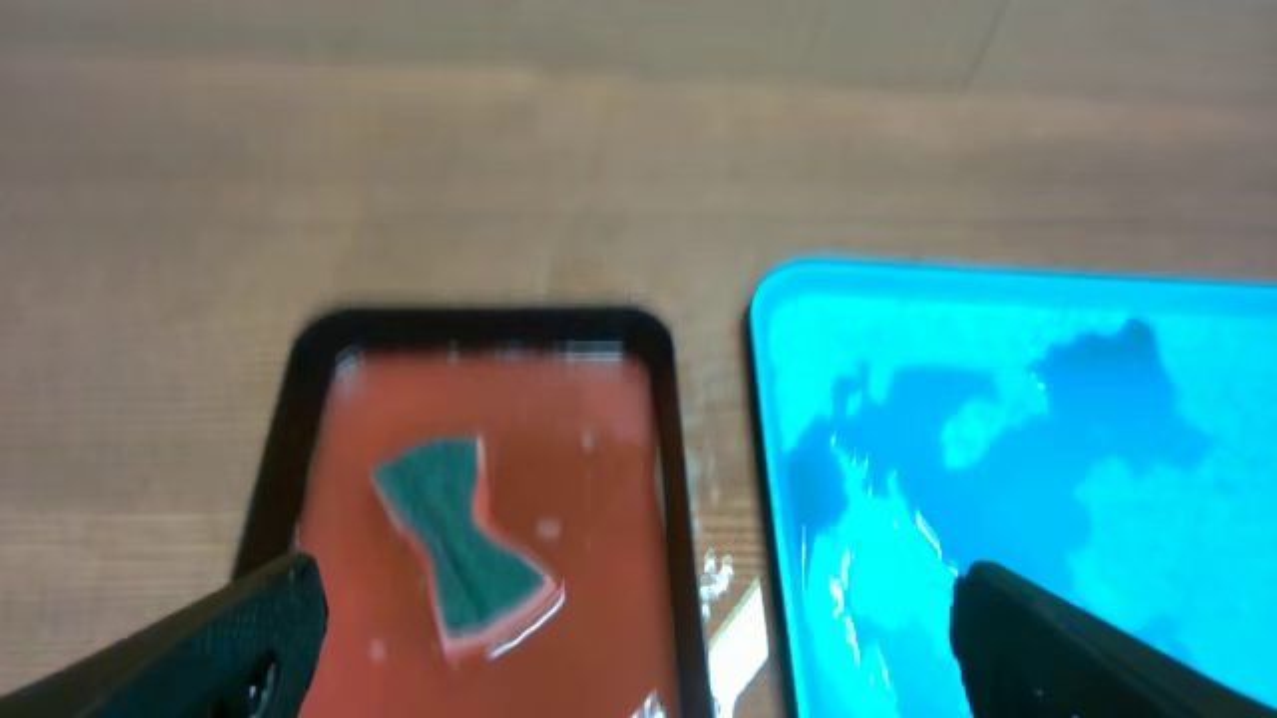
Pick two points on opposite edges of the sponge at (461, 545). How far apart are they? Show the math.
True size ≈ 9.6 cm
Edge pixels: (411, 451), (514, 643)
Size in pixels = sqrt((514 - 411)^2 + (643 - 451)^2) = 218 px
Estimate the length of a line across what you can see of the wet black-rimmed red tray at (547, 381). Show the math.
True size ≈ 19.3 cm
Edge pixels: (250, 512), (689, 512)
Size in pixels = 689 - 250 = 439 px
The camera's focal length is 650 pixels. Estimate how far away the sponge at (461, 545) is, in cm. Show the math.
Distance from the camera = focal length * true size / size in pixels = 650 * 9.6 / 218 = 28.6 cm
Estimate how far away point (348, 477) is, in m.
0.317
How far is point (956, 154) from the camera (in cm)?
50.2
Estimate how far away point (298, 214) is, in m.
0.417
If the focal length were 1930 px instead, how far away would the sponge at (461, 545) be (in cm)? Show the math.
Distance from the camera = focal length * true size / size in pixels = 1930 * 9.6 / 218 = 85.0 cm
